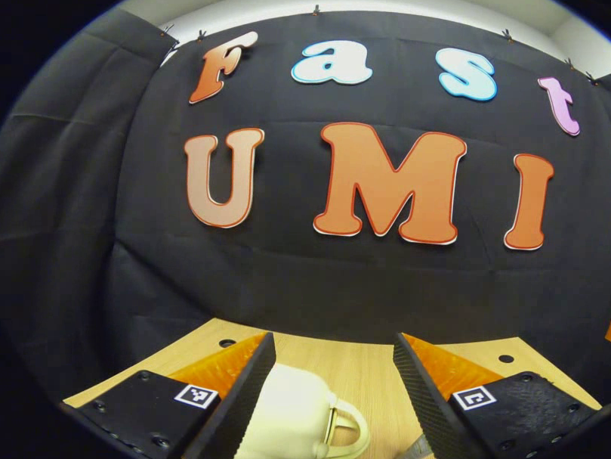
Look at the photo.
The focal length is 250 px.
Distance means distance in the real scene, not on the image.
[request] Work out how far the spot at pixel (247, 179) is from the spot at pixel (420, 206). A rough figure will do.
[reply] Roughly 47 cm
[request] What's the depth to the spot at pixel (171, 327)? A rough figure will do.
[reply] Roughly 70 cm
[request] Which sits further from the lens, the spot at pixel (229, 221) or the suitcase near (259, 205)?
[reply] I don't see the suitcase anywhere in the frame.
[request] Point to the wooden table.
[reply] (360, 370)
